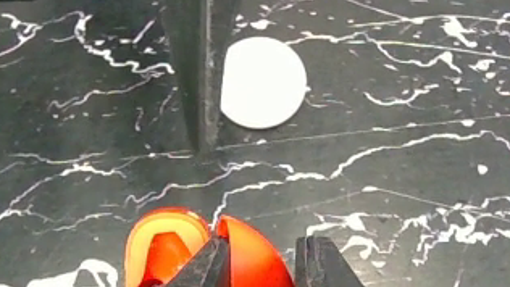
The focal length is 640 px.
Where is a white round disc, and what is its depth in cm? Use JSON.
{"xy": [263, 73], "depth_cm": 33.7}
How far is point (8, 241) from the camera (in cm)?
33.1
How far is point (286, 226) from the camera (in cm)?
33.1
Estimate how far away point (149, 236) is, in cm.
15.2
